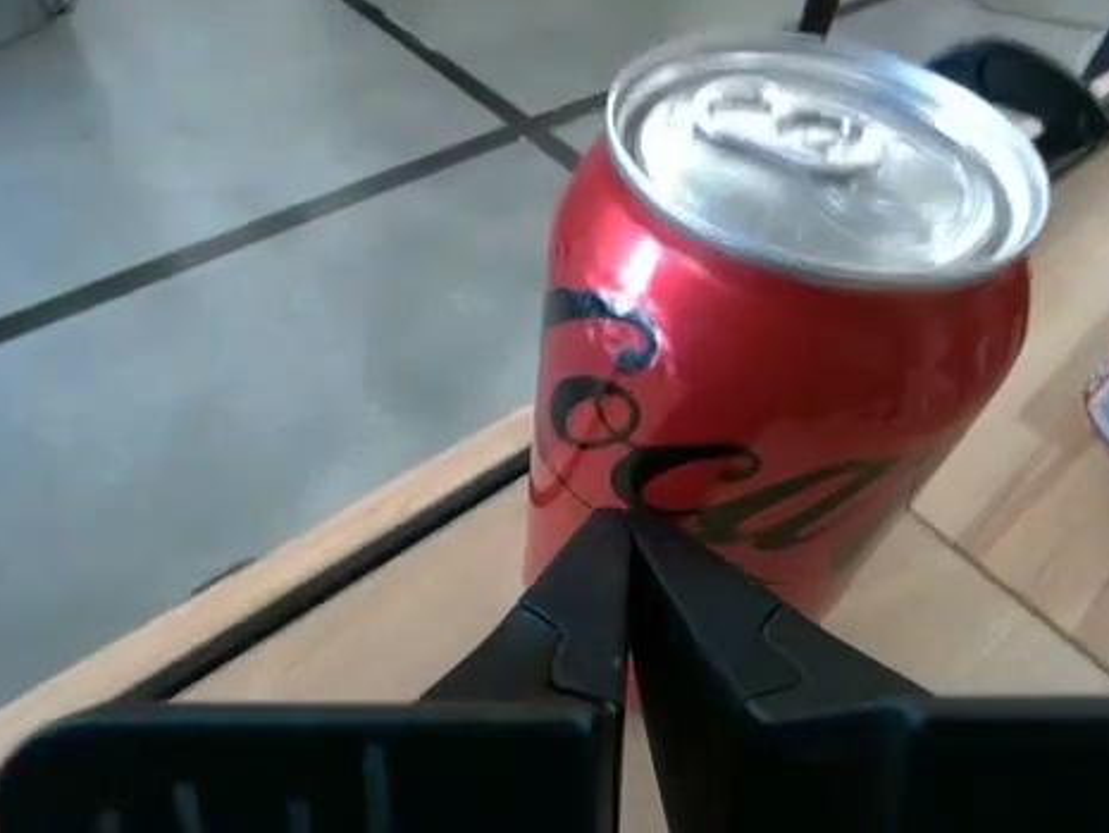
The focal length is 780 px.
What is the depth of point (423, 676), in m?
0.173
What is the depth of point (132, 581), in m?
1.143
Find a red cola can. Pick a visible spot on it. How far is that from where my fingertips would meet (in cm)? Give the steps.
Where the fingertips would meet: pixel (630, 545), depth ≈ 11.0 cm
Red cola can: pixel (809, 196), depth ≈ 9.3 cm
Forward = object depth - fingertip depth = 9.3 - 11.0 = -1.7 cm
Right of the fingertips ≈ 2.0 cm
Down from the fingertips ≈ -4.5 cm
Straight-line distance = sqrt(forward^2 + right^2 + down^2) = sqrt((-1.7)^2 + 2.0^2 + (-4.5)^2) = 5.2 cm
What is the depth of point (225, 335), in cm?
147.6
